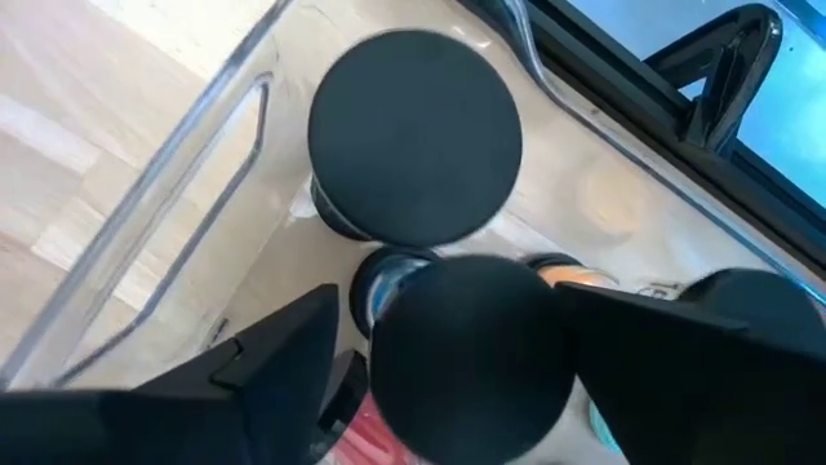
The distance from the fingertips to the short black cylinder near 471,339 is 0.022 m.
